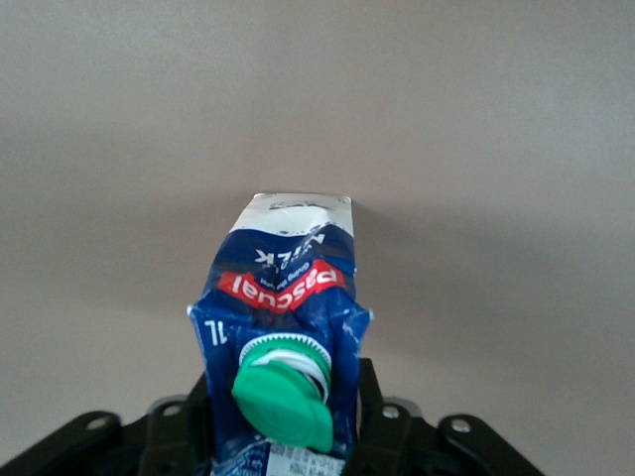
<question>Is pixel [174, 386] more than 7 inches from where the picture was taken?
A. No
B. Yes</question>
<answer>B. Yes</answer>
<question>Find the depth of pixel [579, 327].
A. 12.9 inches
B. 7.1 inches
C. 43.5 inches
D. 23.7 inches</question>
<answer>A. 12.9 inches</answer>
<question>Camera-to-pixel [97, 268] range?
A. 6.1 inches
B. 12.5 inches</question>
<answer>B. 12.5 inches</answer>
